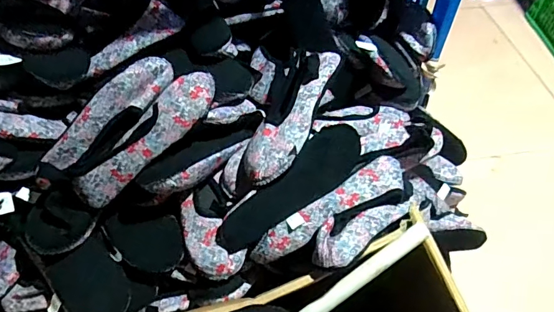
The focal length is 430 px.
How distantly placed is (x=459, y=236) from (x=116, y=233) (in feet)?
1.880

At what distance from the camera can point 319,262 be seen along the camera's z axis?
1.868 ft

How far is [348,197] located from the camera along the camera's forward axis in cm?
63.5

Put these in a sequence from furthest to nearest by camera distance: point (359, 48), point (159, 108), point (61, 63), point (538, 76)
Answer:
1. point (538, 76)
2. point (359, 48)
3. point (61, 63)
4. point (159, 108)

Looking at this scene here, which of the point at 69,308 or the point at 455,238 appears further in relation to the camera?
the point at 455,238

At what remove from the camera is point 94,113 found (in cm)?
63.3

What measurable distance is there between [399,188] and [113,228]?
1.448 feet

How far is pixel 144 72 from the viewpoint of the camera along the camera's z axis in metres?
0.649

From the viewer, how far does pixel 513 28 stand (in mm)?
1502

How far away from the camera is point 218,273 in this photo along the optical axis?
0.630 m

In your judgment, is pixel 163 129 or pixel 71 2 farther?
pixel 71 2

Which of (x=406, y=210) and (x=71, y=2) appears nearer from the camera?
(x=406, y=210)

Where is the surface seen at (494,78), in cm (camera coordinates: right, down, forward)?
(68.3, -24.3, 136.5)

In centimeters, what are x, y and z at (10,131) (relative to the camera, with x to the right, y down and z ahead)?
(-39.8, -3.7, 64.7)

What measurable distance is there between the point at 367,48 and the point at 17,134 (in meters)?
0.593

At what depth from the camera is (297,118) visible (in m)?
0.660

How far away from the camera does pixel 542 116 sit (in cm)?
126.2

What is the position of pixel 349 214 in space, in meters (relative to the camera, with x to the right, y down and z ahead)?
(0.103, 0.084, 0.622)

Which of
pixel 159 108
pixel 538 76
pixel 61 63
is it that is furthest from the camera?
pixel 538 76

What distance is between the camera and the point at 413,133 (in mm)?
720

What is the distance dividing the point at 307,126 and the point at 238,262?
22.8 centimetres

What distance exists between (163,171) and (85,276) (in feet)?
0.638

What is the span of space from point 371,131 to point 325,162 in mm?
116
